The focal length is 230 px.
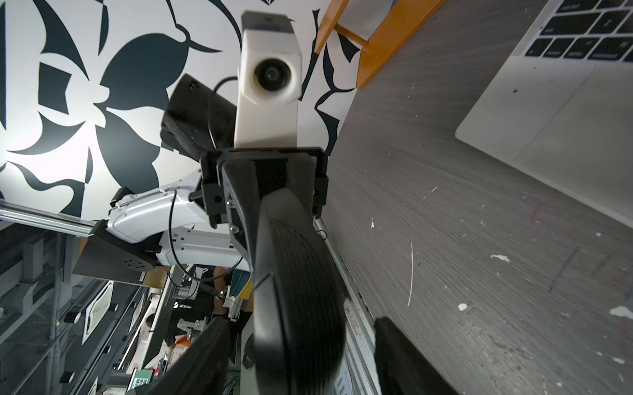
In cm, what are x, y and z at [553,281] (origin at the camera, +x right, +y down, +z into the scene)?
(19.0, 6.3, 19.4)

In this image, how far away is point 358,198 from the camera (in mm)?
487

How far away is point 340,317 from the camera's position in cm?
7.4

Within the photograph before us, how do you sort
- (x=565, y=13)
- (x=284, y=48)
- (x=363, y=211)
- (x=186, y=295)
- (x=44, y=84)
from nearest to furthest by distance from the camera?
(x=284, y=48) → (x=565, y=13) → (x=363, y=211) → (x=44, y=84) → (x=186, y=295)

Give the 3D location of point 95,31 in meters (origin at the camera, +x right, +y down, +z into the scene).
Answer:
(-0.507, -0.355, 0.496)

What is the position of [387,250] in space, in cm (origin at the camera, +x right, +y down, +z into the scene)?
(11.1, 7.9, 37.0)

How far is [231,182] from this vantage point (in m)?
0.141

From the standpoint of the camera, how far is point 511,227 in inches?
9.02

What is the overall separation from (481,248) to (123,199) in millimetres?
506

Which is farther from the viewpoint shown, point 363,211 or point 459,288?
point 363,211

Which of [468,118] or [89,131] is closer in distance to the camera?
[468,118]

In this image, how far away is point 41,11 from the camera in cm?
46.1

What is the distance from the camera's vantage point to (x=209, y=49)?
1.863 ft

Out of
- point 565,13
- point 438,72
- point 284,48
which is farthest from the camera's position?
point 438,72

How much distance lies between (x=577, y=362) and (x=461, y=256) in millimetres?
106

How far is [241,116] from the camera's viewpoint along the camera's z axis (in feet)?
0.496

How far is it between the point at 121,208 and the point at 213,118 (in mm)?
272

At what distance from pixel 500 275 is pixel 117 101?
2.653 feet

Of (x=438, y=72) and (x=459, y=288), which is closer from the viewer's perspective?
(x=459, y=288)

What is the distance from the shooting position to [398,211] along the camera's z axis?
0.371 meters

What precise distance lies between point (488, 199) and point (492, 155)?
44 millimetres

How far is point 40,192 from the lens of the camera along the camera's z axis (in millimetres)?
577

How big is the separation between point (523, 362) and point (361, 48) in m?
0.690
